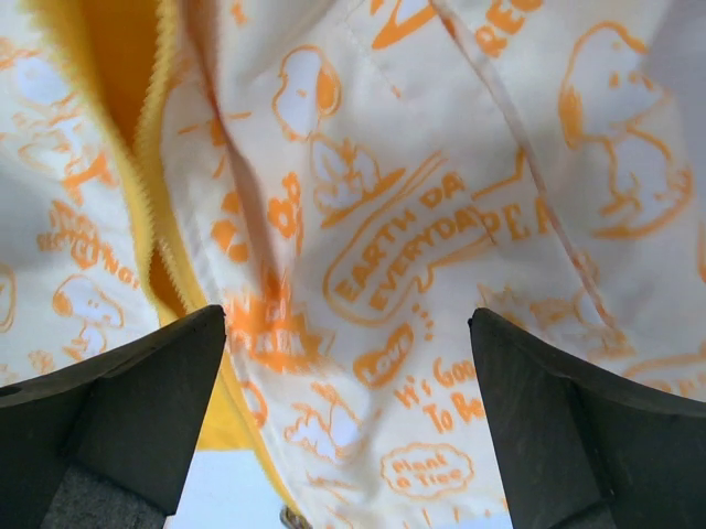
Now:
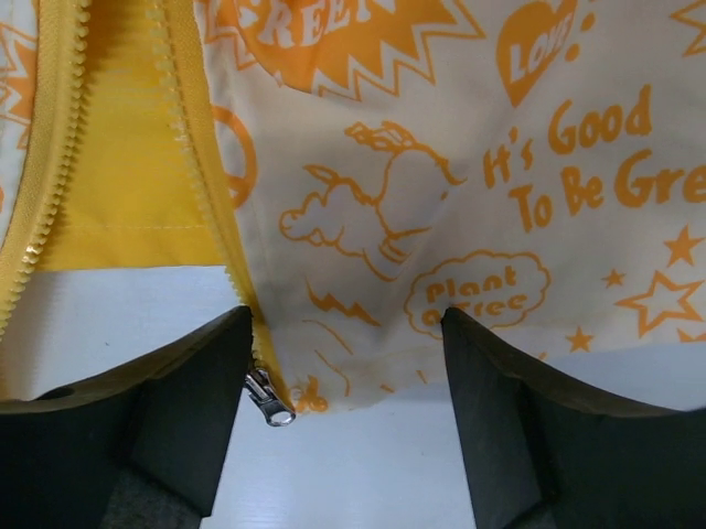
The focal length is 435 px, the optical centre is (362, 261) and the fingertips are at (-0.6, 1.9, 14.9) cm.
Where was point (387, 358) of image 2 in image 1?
[382, 511]
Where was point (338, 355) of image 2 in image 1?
[343, 507]
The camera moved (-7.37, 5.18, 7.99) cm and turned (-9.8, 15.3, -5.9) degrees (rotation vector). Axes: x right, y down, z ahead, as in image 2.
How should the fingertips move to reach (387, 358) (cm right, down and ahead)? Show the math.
Same point in image 1: (382, 511)
Lens distortion: small
Corrected for the turn = (382, 511) rotated by (9.8, -15.3, 5.9) degrees = (246, 420)
Parallax in x = 246 - 387 = -141 px
Pixels from centre = 246 - 362 = -116 px
Depth = (focal length * move right - pixels from centre * move ahead) / parallax = (435 * (-7.37) - (-116) * 7.99) / (-141) = (-3205.95 - (-926.84)) / (-141) = -2279.11 / (-141) = 16.2 cm
Right of the camera = (x - centre x) * depth / focal length = (387 - 362) * 16.2 / 435 = 0.9 cm
Down from the camera = (y - centre y) * depth / focal length = (358 - 261) * 16.2 / 435 = 3.6 cm
From the fingertips = (right, down, depth) - fingertips = (0.9, 3.6, 16.2) - (-0.6, 1.9, 14.9) = (1.5, 1.7, 1.3) cm
Is that point where the fingertips would close? no
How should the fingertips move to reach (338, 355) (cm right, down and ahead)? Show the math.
Same point in image 1: (343, 507)
Lens distortion: small
Corrected for the turn = (343, 507) rotated by (9.8, -15.3, 5.9) degrees = (207, 418)
Parallax in x = 207 - 338 = -131 px
Pixels from centre = 207 - 362 = -155 px
Depth = (focal length * move right - pixels from centre * move ahead) / parallax = (435 * (-7.37) - (-155) * 7.99) / (-131) = (-3205.95 - (-1238.45)) / (-131) = -1967.5 / (-131) = 15.0 cm
Right of the camera = (x - centre x) * depth / focal length = (338 - 362) * 15.0 / 435 = -0.8 cm
Down from the camera = (y - centre y) * depth / focal length = (355 - 261) * 15.0 / 435 = 3.2 cm
From the fingertips = (right, down, depth) - fingertips = (-0.8, 3.2, 15.0) - (-0.6, 1.9, 14.9) = (-0.2, 1.3, 0.1) cm
Is that point where the fingertips would close? yes
